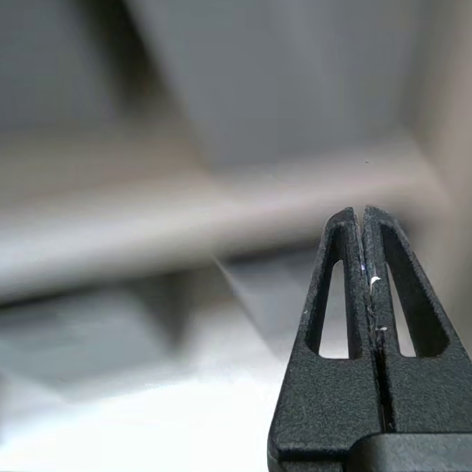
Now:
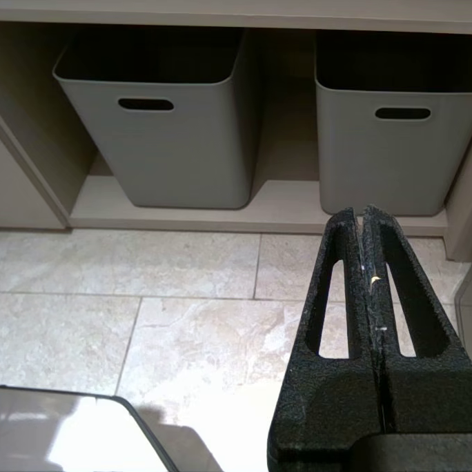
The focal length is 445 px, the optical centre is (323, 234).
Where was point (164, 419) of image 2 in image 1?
out of view
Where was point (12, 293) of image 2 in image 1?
out of view
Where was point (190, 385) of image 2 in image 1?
out of view
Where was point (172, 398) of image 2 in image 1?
out of view
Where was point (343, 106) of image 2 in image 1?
[258, 289]
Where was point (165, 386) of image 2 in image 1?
out of view
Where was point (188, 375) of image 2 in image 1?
out of view
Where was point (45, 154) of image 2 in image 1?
out of view
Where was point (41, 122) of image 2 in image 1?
out of view
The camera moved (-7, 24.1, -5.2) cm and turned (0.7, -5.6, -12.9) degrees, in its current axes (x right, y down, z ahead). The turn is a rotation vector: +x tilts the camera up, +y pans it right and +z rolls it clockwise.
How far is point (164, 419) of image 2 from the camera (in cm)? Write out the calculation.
In image 1: out of view, so can't triangulate
Estimated depth ≈ 67.0 cm
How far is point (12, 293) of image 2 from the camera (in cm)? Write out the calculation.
In image 1: out of view, so can't triangulate
Estimated depth ≈ 78.1 cm
